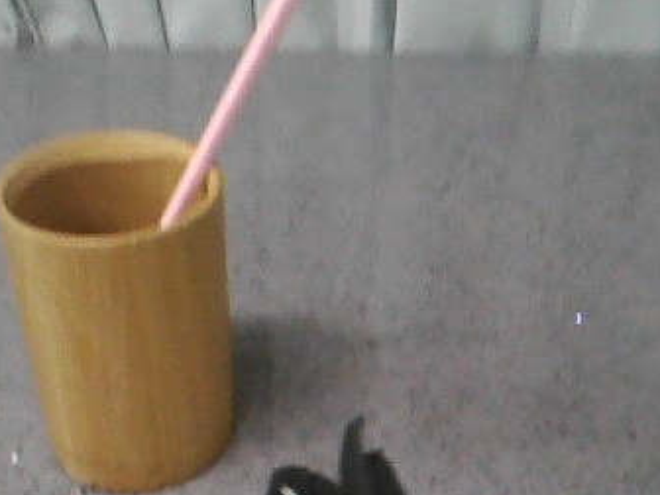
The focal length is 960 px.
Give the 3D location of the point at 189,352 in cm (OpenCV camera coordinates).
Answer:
(-5.3, 4.0, 36.2)

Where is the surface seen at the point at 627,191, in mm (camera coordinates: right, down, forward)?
(181, -34, 593)

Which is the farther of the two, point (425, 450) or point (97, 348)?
point (425, 450)

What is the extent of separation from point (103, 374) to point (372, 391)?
0.140 meters

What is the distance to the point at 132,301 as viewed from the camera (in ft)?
1.103

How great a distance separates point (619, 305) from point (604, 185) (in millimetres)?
120

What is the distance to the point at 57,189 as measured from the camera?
378 mm

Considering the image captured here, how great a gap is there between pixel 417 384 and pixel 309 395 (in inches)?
2.02

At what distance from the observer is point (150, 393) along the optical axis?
14.35 inches

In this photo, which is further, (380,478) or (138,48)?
(138,48)

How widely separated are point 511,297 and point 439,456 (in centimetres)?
12.1

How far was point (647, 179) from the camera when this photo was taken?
1.982 ft

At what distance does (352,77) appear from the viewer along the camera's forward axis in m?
0.727

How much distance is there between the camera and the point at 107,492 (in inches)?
15.61

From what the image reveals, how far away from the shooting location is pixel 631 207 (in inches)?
22.77

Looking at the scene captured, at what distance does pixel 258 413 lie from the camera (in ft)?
1.426

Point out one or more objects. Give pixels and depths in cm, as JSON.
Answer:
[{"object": "pale pink chopstick", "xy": [238, 83], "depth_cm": 34.5}, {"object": "bamboo cylinder", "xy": [116, 309], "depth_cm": 33.7}]

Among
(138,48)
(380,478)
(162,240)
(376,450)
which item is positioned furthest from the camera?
(138,48)
